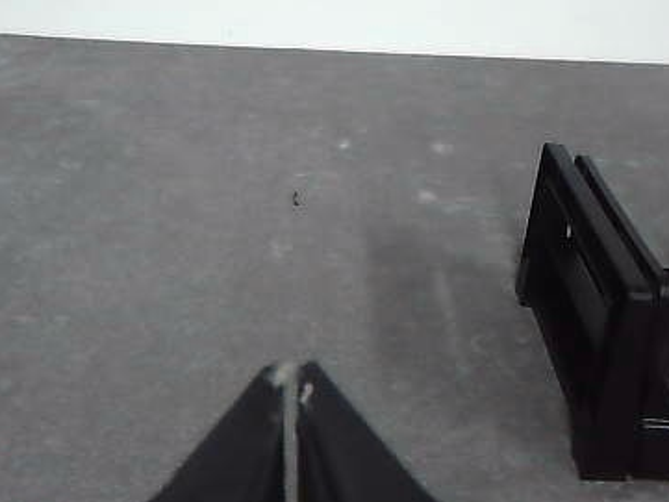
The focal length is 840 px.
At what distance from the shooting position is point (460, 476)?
0.308 meters

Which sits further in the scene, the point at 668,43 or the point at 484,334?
the point at 668,43

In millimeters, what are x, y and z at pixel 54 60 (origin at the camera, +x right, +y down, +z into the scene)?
(-227, -155, 664)

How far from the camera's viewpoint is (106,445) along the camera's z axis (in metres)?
0.309

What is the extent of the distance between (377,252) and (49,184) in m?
0.197

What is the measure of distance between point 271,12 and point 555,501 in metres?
0.508

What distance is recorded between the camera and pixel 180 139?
1.779ft

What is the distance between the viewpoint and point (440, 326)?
1.256 ft

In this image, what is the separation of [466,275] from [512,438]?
111 mm

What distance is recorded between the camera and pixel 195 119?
0.571 meters

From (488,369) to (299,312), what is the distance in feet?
0.286

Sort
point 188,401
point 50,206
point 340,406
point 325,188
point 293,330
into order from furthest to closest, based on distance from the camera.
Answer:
1. point 325,188
2. point 50,206
3. point 293,330
4. point 188,401
5. point 340,406

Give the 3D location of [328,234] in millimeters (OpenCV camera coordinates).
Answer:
(-3, -9, 448)

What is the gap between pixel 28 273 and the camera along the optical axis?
401 millimetres

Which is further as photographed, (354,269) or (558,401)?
(354,269)

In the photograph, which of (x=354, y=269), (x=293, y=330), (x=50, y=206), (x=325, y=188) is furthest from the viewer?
(x=325, y=188)

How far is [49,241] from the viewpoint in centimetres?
42.7

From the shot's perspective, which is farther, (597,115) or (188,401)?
(597,115)

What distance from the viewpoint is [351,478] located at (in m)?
0.090

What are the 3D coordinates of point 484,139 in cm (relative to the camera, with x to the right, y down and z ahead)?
(10.1, -7.5, 56.7)

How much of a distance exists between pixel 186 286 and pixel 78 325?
0.178 ft

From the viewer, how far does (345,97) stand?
62.3 cm
